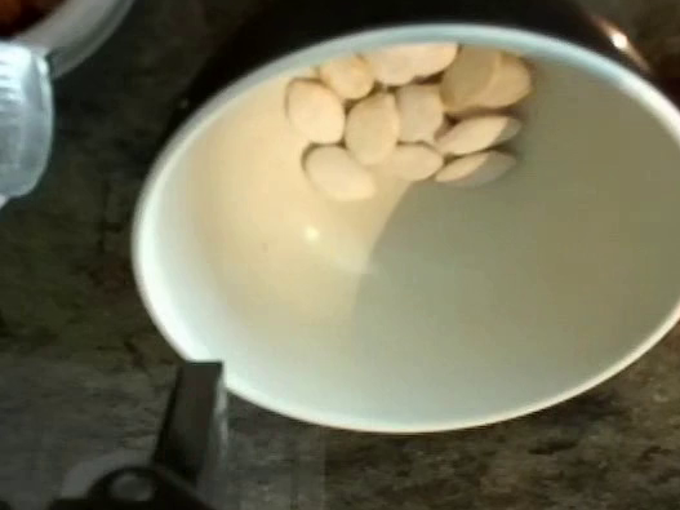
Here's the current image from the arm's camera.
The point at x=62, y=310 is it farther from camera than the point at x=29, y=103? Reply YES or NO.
YES
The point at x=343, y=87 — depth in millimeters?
Approx. 216mm
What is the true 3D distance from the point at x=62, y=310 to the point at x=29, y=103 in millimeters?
Approx. 154mm
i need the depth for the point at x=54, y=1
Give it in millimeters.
Approx. 159mm
